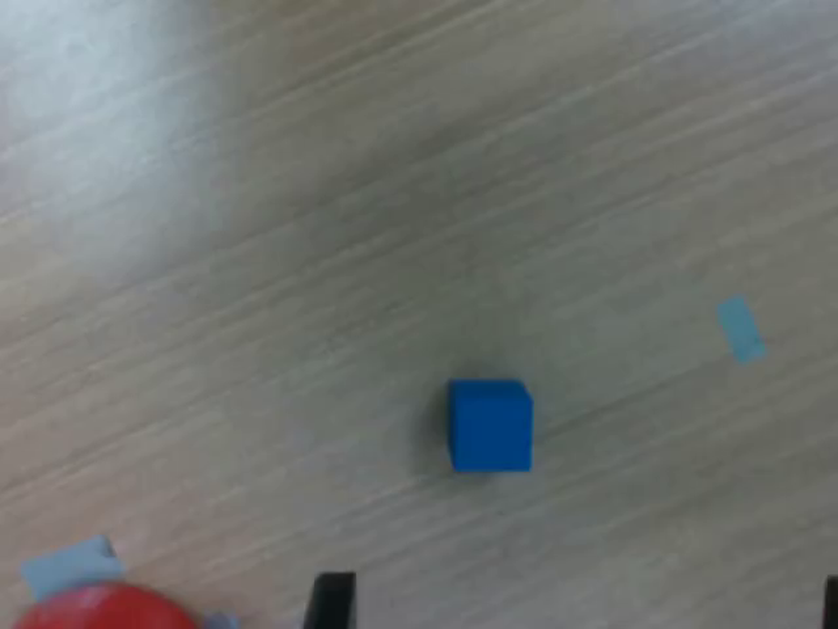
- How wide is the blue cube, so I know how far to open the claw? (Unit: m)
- 0.027 m.
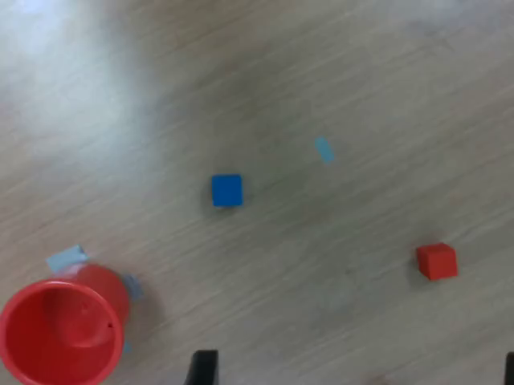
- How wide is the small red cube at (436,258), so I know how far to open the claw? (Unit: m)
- 0.033 m.
